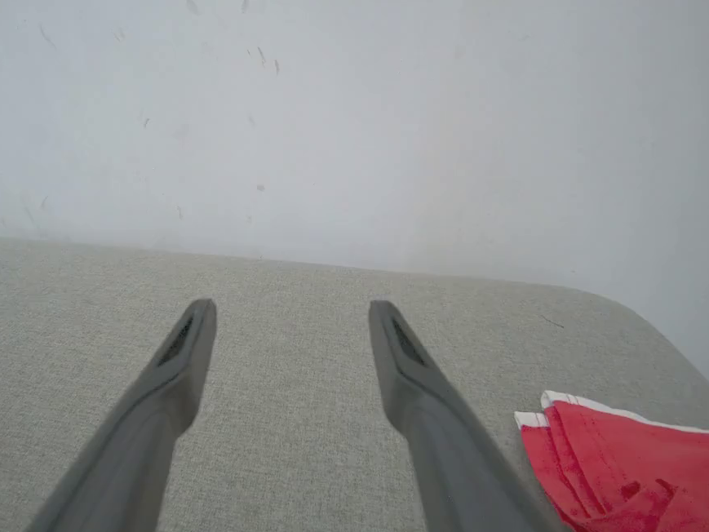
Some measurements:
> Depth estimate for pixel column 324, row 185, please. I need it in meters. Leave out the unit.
0.545
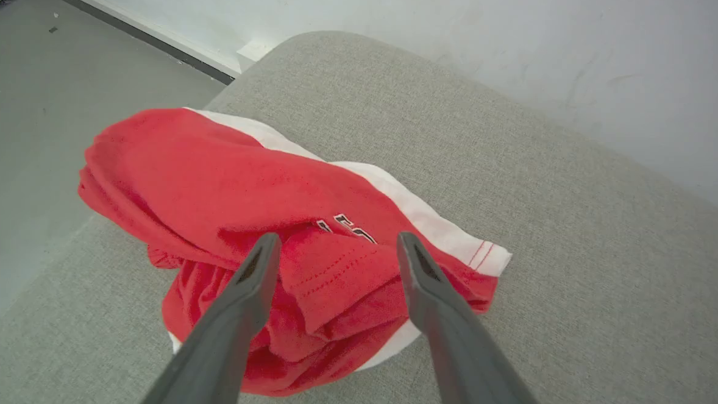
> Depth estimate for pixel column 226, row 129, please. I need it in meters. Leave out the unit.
0.199
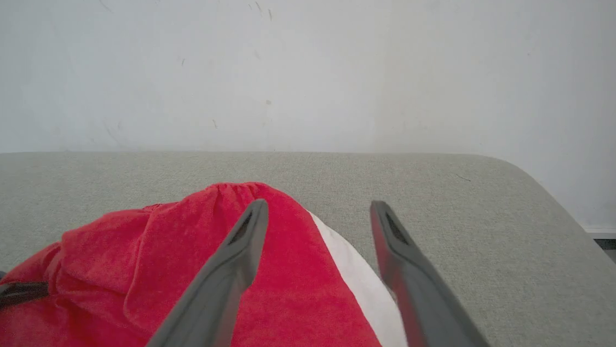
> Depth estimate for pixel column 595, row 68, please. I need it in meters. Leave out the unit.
0.436
